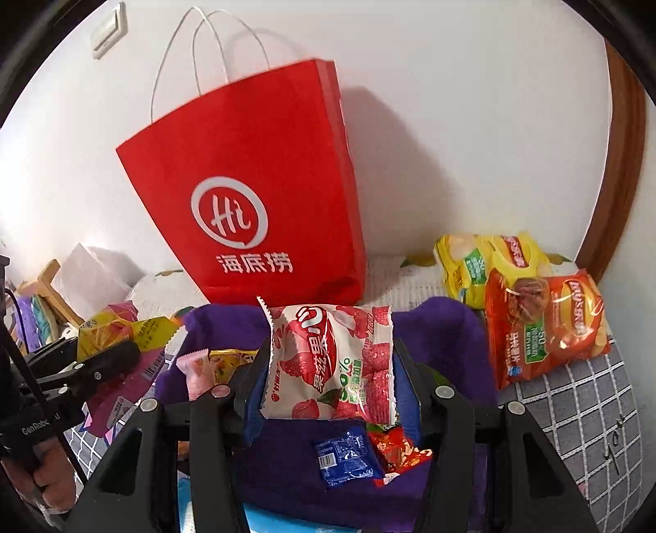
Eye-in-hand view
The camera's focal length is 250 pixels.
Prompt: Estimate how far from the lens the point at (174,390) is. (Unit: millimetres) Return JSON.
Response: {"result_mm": 232}

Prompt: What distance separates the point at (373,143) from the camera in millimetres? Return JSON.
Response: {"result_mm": 274}

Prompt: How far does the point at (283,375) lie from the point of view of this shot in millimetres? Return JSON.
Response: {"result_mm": 100}

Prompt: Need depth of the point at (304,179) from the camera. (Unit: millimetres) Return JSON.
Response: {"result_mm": 191}

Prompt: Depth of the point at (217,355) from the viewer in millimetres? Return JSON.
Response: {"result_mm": 242}

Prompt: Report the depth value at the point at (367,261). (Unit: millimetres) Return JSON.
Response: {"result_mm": 372}

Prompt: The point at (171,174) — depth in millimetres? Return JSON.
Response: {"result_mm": 190}

